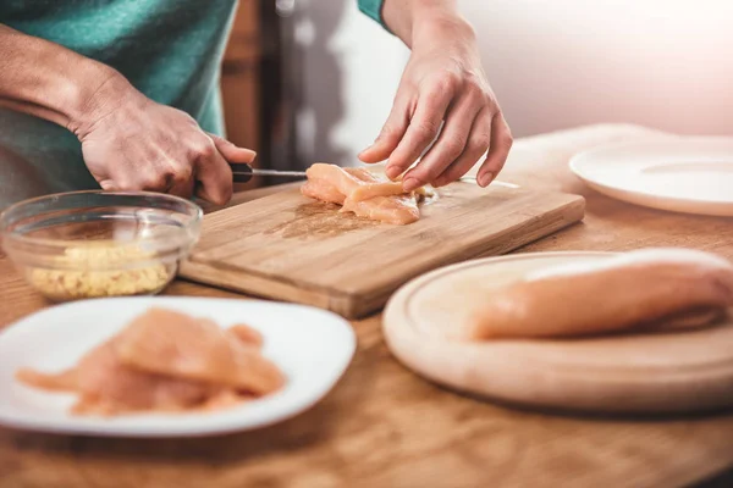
Input: Find the distance between the wooden cutting board at pixel x=363, y=248 and the camera.
Output: roughly 95.7 cm
Input: I want to know how far the chicken breast at pixel x=363, y=194 is from the wooden cutting board at pixel x=363, y=248.
Output: roughly 9.0 cm
Input: Say the depth of the chicken breast at pixel x=363, y=194.
Output: roughly 103.7 cm
Input: Let me know whether point x=428, y=14 is farther from the camera than 80 cm.
Output: yes
Input: What distance separates point x=32, y=181 from point x=577, y=222?
Output: roughly 50.3 cm
Input: How far away from the viewer does point x=32, y=181 sit?
Output: roughly 121.6 cm
